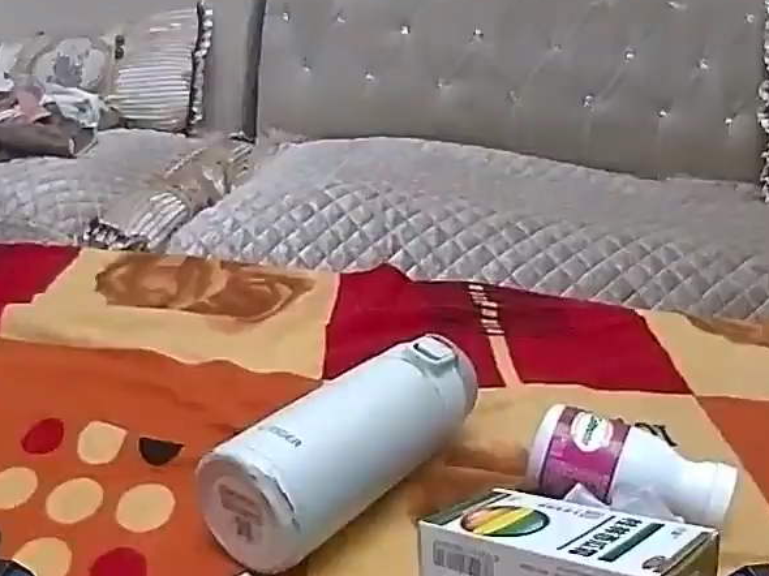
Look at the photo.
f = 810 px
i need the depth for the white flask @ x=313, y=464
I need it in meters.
0.349 meters
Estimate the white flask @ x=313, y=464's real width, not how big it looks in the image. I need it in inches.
2.3 inches
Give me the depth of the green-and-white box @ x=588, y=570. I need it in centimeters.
24.7 centimeters
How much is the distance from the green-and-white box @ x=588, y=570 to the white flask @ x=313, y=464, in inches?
5.6 inches
